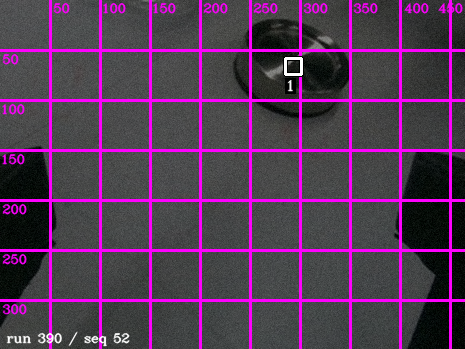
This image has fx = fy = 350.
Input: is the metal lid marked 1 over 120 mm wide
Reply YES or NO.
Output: NO
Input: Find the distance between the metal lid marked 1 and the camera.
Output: 216 mm
